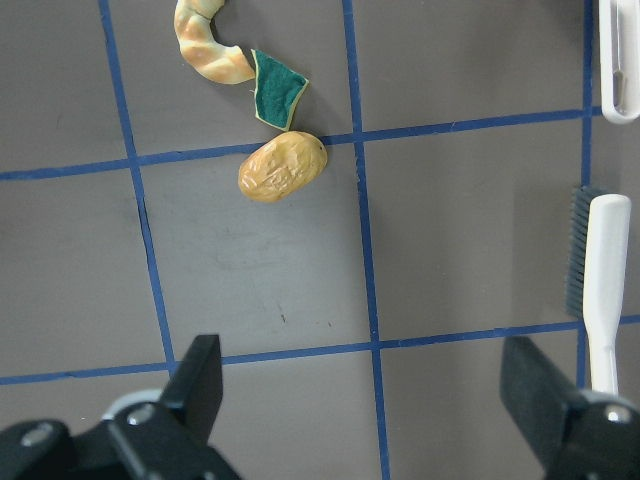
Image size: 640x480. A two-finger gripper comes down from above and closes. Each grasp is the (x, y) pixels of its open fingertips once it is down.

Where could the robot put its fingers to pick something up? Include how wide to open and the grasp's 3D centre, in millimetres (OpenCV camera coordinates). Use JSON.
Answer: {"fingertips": [[263, 135], [302, 198]], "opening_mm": 75, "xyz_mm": [-42, -73, 470]}

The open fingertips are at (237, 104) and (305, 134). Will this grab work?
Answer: No

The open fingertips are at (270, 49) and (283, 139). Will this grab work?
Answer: No

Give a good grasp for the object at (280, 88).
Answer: [[248, 127], [307, 62]]

